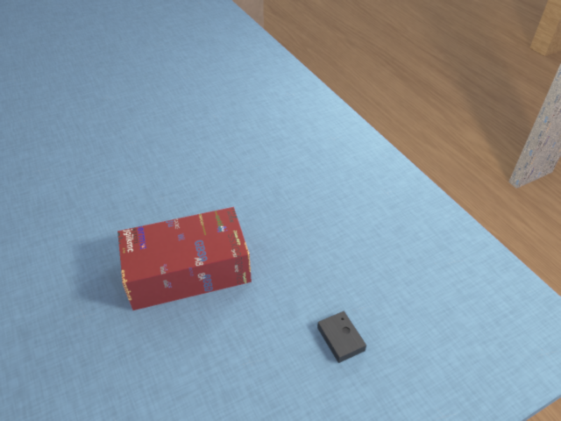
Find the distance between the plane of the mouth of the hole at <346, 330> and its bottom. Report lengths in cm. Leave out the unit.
0.3
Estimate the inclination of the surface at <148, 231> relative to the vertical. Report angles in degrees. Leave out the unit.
90
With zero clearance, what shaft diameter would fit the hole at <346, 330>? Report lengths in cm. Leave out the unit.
1.2
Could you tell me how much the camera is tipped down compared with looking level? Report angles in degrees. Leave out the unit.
46
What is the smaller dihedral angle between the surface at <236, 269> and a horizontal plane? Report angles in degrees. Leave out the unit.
90
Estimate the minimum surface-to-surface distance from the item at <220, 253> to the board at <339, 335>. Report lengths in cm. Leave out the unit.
13.0
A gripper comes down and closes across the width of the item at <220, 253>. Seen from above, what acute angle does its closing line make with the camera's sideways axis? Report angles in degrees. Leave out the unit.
73
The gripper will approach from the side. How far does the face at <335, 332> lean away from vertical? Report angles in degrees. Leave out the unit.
90
